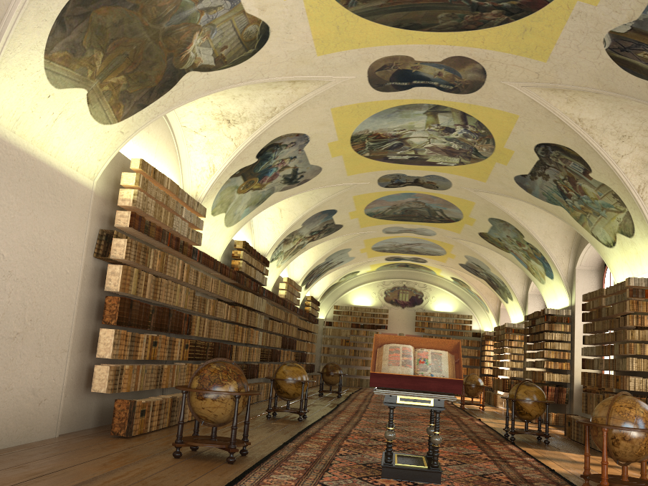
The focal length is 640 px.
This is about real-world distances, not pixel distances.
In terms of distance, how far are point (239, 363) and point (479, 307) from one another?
22455 millimetres

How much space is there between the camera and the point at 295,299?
2901cm

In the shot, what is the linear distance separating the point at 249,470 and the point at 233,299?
32.6 ft

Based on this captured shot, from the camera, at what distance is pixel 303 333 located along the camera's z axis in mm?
32127

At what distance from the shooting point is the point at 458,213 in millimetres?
23867

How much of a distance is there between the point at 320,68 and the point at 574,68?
4.75 metres

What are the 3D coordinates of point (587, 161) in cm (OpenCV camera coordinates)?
(599, -185, 1440)

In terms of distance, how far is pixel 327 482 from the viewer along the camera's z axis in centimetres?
803

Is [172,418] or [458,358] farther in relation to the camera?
[172,418]

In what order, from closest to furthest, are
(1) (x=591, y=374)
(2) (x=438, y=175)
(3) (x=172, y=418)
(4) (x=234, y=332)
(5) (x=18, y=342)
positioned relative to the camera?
(5) (x=18, y=342), (3) (x=172, y=418), (1) (x=591, y=374), (4) (x=234, y=332), (2) (x=438, y=175)

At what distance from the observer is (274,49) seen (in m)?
11.5

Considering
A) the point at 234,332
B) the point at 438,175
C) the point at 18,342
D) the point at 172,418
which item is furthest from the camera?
the point at 438,175

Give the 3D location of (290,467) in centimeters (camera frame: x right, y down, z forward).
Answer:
(-46, 313, 885)

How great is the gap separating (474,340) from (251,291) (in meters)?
20.9

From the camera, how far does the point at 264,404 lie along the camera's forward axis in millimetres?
19679

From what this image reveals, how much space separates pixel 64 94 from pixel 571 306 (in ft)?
59.3

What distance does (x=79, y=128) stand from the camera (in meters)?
9.82

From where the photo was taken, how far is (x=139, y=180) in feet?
36.9

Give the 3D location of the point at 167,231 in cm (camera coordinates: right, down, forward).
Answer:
(-312, -22, 1271)

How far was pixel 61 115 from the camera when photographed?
365 inches

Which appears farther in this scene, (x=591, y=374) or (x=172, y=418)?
(x=591, y=374)

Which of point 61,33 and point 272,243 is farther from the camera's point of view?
point 272,243

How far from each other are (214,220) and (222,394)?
827 centimetres
